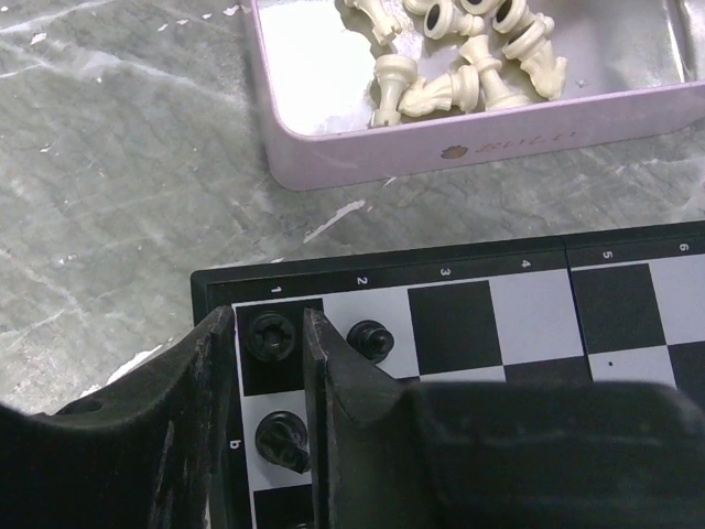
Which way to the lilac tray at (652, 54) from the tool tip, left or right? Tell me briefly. Confirmed: right.
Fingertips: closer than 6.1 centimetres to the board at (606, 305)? no
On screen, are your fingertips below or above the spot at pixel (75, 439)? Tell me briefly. The fingertips appear above the spot at pixel (75, 439) in the frame.
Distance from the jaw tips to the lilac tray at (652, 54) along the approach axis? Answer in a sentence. I'd say 12.5 centimetres.
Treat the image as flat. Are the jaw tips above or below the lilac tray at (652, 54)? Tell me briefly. The jaw tips appear below the lilac tray at (652, 54) in the image.
